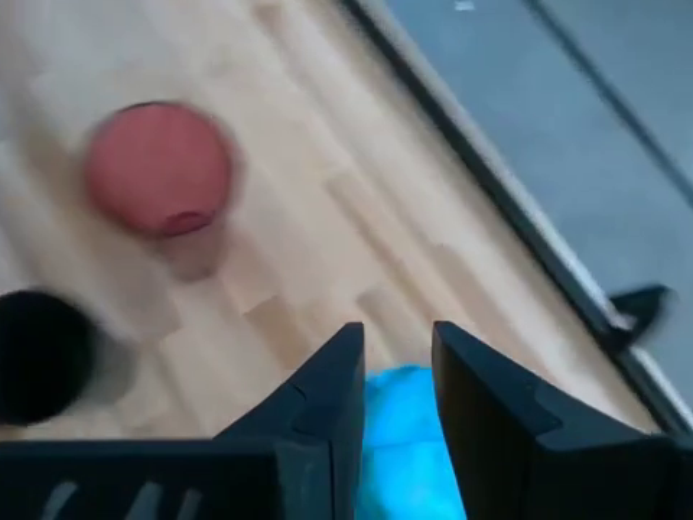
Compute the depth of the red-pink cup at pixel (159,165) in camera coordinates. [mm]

304

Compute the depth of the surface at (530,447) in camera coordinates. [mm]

59

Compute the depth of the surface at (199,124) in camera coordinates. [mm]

305

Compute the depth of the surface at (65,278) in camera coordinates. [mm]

403

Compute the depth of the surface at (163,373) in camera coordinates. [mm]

396

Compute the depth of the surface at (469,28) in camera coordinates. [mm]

1726

